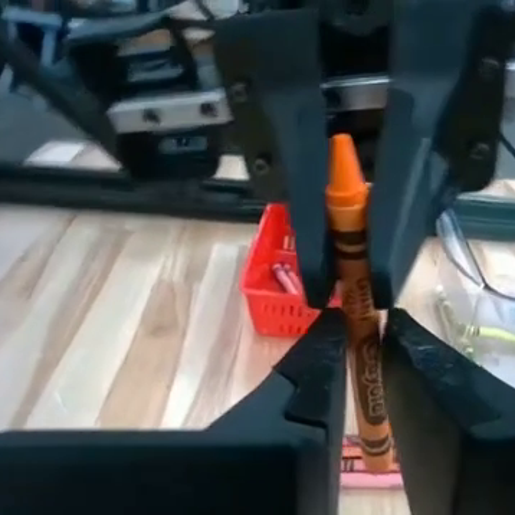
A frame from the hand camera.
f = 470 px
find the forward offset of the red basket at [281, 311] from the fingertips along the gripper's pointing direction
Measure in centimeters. Approximately 23.4 centimeters.
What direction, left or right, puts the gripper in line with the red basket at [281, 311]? Left, judging by the image.
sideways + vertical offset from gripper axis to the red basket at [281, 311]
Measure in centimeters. The gripper should go 4.8 centimeters left and 11.5 centimeters down.
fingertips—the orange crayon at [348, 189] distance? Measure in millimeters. Distance is 38 millimeters.
